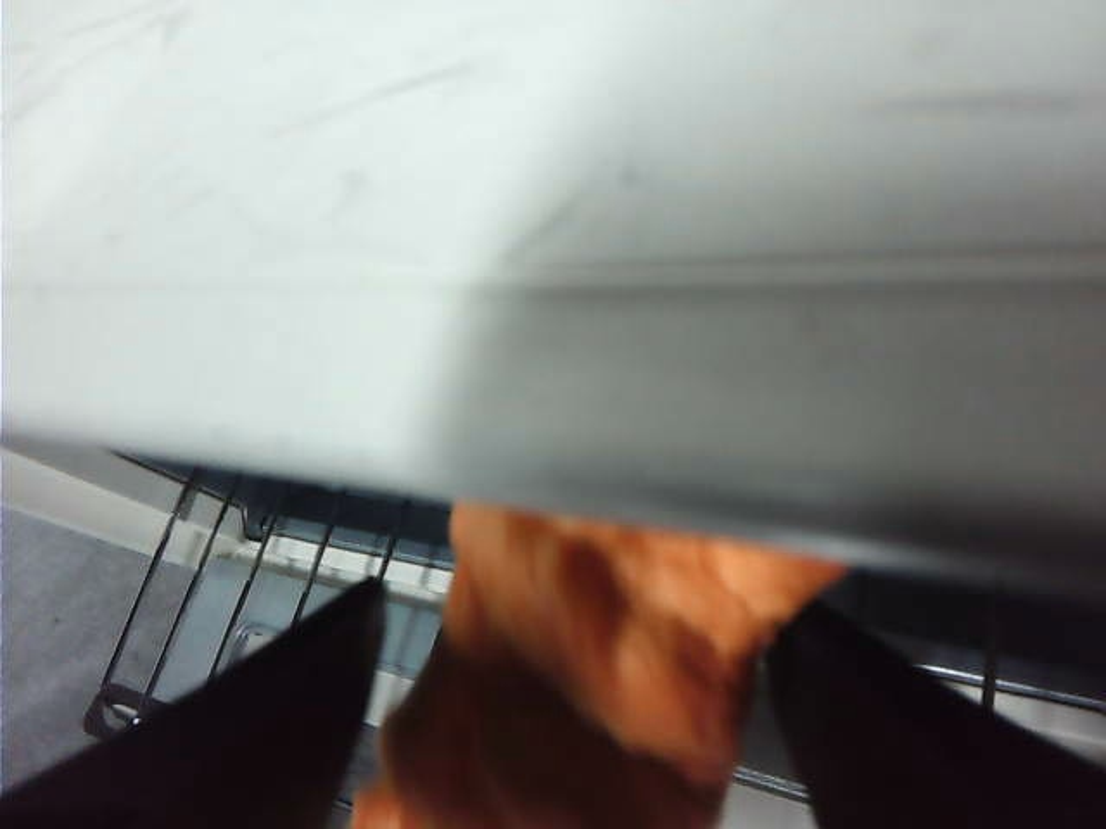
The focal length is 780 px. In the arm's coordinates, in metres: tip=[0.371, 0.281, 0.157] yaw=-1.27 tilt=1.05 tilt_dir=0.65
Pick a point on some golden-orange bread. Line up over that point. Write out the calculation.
Golden-orange bread: pixel (597, 651)
Spot straight below the gripper: (573, 599)
Error right in the image ≈ 0.014 m
Error up in the image ≈ -0.015 m
Image right, in the arm's axes = (cos(yaw), sin(yaw)) = (cos(-1.27), sin(-1.27)) = (0.296, -0.955)
Image up, in the arm's axes = (-sin(yaw), cos(yaw)) = (0.955, 0.296)
Move = error right * image right + error up * image up = 0.014 * (0.296, -0.955) + (-0.015) * (0.955, 0.296) = (-0.010, -0.018) m
Target = tip + move = (0.371, 0.281) + (-0.010, -0.018) = (0.361, 0.263) m
Distance to move = sqrt((-0.010)^2 + (-0.018)^2) = 0.021 m
Lined up before moving (within 0.02 m)? 0.021 >= 0.02, so no
